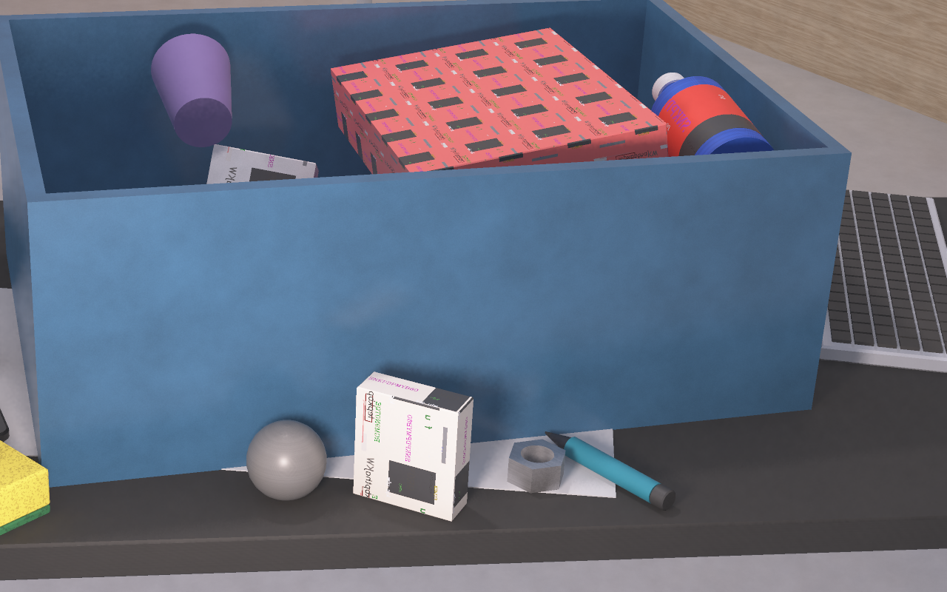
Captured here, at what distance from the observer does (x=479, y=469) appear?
4.450ft

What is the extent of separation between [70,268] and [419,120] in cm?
33.2

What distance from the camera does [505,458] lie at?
137.3cm

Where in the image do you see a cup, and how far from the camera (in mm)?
(194,88), 1499 mm

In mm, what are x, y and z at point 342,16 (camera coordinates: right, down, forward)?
(-116, -246, 1622)

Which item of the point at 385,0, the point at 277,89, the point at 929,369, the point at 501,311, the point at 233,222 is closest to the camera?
the point at 233,222

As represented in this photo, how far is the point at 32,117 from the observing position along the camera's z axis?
62.32 inches

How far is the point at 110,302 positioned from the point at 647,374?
0.415m

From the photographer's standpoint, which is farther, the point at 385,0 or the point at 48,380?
the point at 385,0

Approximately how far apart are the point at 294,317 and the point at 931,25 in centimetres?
328.1

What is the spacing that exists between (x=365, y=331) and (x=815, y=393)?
0.399 m

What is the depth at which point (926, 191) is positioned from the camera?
12.902 feet

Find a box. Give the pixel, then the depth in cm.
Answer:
(412, 445), 127.8 cm

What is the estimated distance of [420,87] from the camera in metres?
1.516

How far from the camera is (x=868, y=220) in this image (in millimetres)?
1779

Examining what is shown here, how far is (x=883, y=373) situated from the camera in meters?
1.531

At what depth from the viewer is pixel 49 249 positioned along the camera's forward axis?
1225 millimetres

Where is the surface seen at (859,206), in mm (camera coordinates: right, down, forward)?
(380, -88, 1809)

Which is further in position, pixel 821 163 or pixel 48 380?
pixel 821 163
